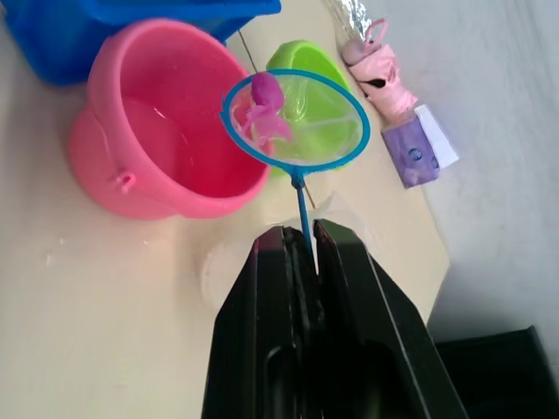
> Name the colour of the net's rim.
Blue
> Point (x=493, y=112): how much farther than the spot seen at (x=261, y=112)? Round it.
around 42 centimeters
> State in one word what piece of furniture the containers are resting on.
Table
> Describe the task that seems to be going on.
A gripper is using a small net to carry a pink and purple object near some containers.
> Is point (x=510, y=193) in excess of 140 centimeters from the lens? Write 1 for yes and 0 for no.
0
> Which of point (x=304, y=99) and point (x=176, y=120) is the camera farther from?
point (x=176, y=120)
> Work out how far point (x=519, y=72) is from the camera's viewpoint. Round it.
around 56 centimeters
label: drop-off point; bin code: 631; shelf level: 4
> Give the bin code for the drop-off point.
The bin code for the drop-off point is 631.
